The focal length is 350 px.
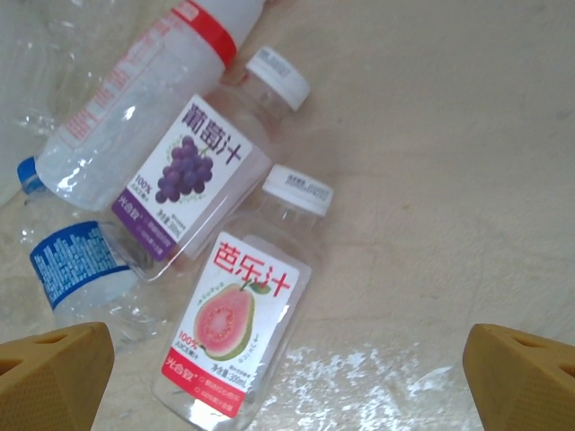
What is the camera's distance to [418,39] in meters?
0.217

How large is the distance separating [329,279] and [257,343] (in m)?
0.063

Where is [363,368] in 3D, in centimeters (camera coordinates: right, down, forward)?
(4.8, 9.6, 21.8)

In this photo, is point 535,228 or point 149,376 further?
point 149,376

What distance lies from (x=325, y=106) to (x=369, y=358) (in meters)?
0.162

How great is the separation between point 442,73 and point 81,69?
0.791 feet

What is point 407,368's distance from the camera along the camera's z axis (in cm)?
21.1

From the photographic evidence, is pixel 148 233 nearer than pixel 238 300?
No

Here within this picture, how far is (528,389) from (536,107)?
0.604 ft

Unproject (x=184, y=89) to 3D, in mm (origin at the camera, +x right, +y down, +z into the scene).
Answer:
(-62, -76, 217)

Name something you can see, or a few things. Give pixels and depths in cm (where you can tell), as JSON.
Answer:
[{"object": "red-banded clear bottle", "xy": [136, 100]}, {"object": "guava-label bottle", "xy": [243, 333], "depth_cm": 19.1}, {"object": "grape-label bottle", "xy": [193, 171], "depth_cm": 21.2}, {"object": "crushed blue-label bottle", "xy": [76, 264], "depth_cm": 21.8}]

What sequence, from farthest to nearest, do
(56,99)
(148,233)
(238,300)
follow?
(56,99)
(148,233)
(238,300)

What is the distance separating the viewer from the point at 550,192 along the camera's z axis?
0.194 m

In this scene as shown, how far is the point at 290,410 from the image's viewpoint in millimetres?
229

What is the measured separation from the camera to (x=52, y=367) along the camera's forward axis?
7.2 centimetres

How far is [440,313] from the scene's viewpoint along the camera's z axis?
0.680ft

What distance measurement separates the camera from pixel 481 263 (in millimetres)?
202

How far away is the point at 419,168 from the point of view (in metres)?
0.214
